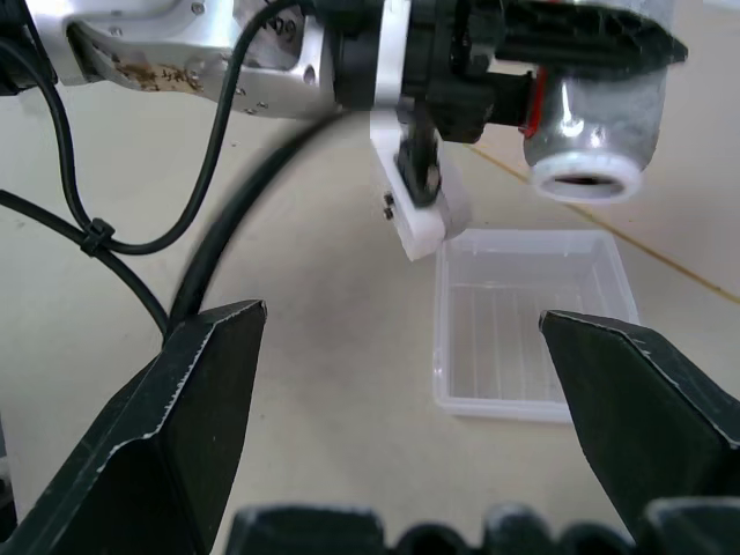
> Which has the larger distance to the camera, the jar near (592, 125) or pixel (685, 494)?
I'd go with the jar near (592, 125).
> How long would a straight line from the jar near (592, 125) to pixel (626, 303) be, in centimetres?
Around 13.8cm, point to point.
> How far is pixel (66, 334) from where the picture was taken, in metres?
About 0.302m.
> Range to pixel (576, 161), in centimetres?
Its depth is about 15.6cm.
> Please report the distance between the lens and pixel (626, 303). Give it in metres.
Maybe 0.253m.
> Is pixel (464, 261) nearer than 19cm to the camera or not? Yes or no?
No
